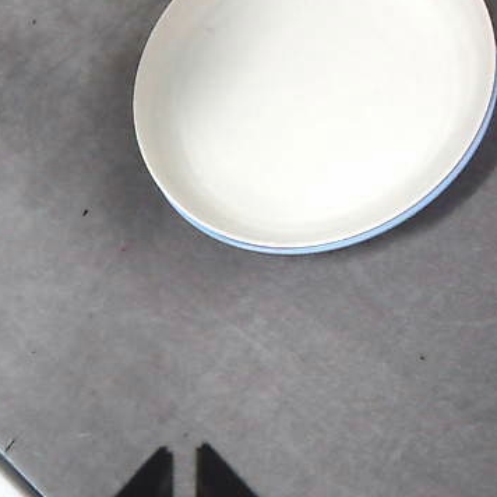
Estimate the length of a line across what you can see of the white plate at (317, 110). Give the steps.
Actual size ≈ 19.8 cm
Edges: (134, 119), (490, 119)
Size in the image = 490 − 134 = 356 px
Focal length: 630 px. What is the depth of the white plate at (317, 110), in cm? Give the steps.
Depth = focal length × actual size ÷ size in the image = 630 × 19.8 ÷ 356 = 35.0 cm
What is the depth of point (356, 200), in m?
0.347
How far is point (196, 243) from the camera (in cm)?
38.4
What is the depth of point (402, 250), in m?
0.339
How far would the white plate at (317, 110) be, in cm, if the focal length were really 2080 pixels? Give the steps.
Depth = focal length × actual size ÷ size in the image = 2080 × 19.8 ÷ 356 = 115.7 cm
